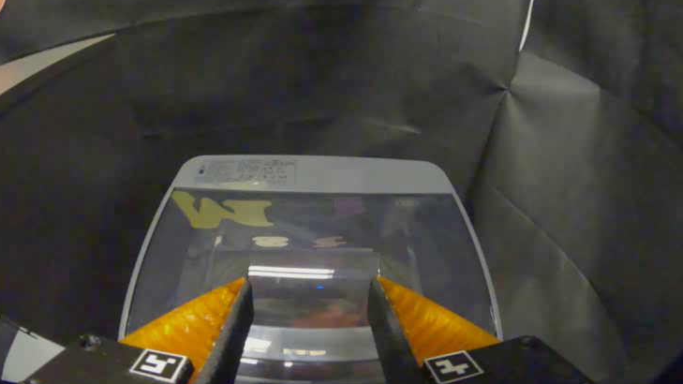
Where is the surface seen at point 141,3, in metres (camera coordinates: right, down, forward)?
(-0.269, -0.290, 0.260)

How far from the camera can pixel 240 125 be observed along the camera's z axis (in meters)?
0.442

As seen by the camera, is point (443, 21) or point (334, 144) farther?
point (334, 144)

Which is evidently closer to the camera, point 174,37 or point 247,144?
point 174,37

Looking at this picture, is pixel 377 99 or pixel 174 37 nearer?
pixel 174 37

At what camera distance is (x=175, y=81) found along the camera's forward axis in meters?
0.367

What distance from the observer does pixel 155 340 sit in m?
0.076

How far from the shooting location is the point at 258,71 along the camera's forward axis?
383 mm

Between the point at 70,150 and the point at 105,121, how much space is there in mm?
130

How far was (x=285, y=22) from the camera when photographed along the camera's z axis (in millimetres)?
334

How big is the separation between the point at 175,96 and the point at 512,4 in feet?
1.777

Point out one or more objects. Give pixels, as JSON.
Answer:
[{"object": "washer", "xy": [309, 173]}]

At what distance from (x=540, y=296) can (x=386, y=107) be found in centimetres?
53.3

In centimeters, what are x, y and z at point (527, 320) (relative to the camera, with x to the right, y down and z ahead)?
(41.4, 33.5, 50.6)

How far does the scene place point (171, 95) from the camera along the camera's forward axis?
382 millimetres

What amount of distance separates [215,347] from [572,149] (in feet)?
1.881

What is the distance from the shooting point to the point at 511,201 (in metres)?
0.524

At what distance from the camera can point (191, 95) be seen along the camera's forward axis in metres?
0.390
